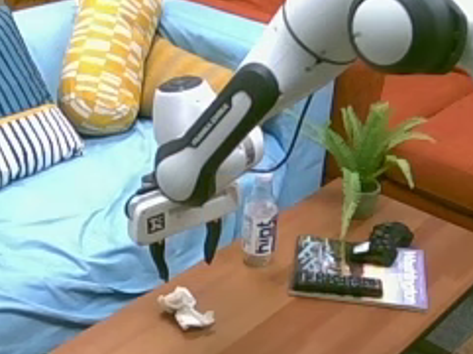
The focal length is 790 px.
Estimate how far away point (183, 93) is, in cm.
112.2
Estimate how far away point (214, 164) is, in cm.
102.6
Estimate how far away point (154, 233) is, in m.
1.251
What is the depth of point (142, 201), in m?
1.224
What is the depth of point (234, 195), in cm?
129.9
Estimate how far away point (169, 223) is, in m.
1.258
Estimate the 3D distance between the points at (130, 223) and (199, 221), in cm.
12.0
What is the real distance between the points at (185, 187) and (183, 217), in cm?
20.8
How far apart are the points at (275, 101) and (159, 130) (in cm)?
25.7
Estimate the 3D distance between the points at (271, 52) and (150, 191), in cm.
35.6
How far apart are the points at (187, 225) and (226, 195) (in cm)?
8.2
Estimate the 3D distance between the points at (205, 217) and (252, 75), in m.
0.385
